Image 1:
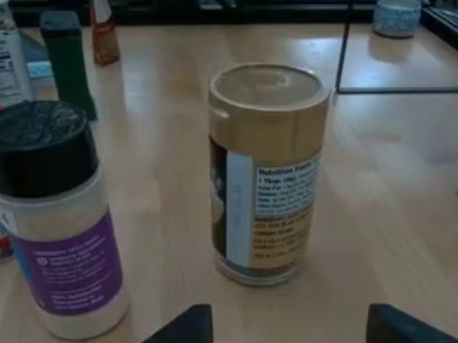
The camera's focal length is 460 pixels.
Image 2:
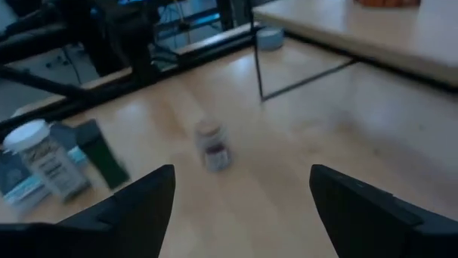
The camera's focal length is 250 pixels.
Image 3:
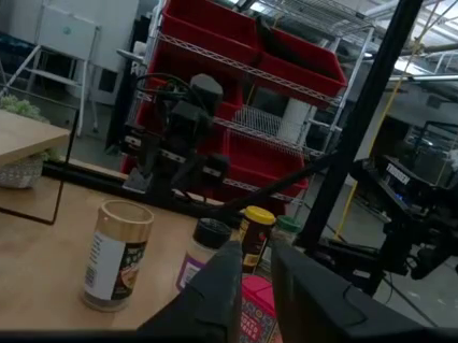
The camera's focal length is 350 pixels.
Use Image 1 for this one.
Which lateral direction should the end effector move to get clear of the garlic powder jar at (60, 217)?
Right
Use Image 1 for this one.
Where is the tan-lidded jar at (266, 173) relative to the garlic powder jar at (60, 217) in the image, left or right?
Right
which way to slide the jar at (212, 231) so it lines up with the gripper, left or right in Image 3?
Right
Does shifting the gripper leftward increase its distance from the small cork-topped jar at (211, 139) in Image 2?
Nope
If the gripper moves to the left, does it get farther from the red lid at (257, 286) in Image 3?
Yep
